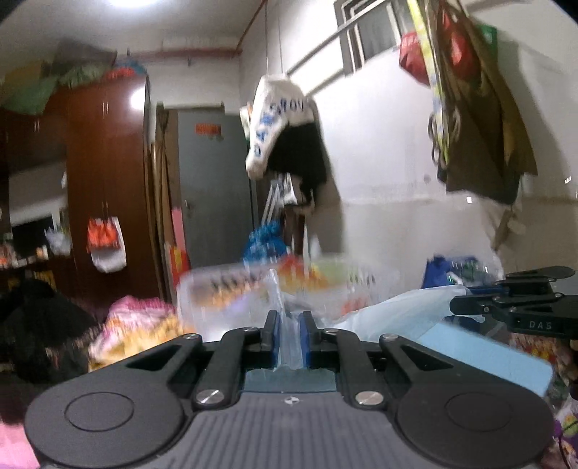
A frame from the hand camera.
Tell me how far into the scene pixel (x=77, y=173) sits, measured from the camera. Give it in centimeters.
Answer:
175.5 cm
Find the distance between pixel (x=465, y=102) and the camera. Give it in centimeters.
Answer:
50.6 cm
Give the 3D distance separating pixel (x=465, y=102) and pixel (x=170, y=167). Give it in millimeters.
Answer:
2680 mm
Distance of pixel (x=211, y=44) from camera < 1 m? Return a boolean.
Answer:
false
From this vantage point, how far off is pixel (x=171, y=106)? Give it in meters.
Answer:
2.468 m
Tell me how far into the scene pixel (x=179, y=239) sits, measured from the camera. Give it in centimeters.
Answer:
258.5 cm
